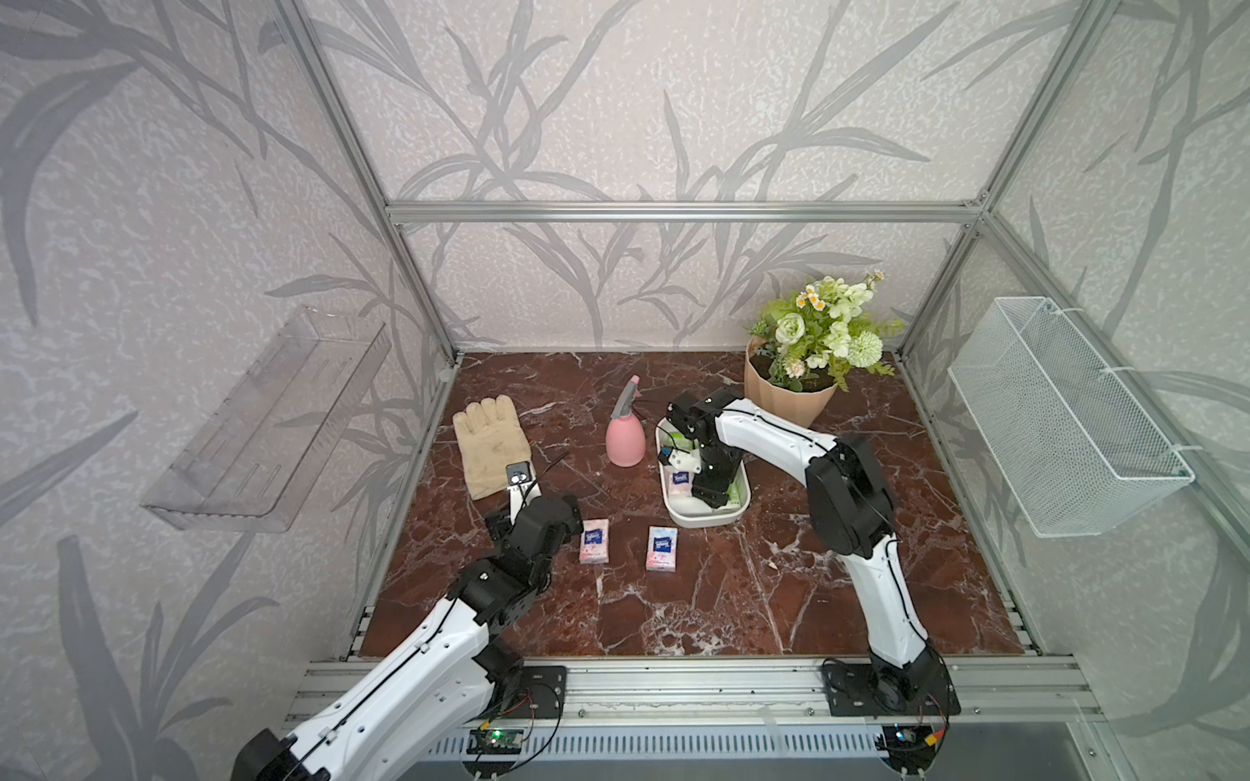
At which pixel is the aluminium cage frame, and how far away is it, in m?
(887, 694), 0.665 m
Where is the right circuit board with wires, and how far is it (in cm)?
(907, 748), 73.5 cm
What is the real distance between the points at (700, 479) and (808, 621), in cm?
30.2
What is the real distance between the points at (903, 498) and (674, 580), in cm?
49.3
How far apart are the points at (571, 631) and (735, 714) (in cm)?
29.0
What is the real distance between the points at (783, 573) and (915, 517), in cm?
29.9
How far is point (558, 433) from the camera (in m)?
1.075
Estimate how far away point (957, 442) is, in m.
1.081
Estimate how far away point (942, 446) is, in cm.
110.3
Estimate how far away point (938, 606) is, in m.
0.840
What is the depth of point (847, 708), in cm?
73.5
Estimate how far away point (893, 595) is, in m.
0.608
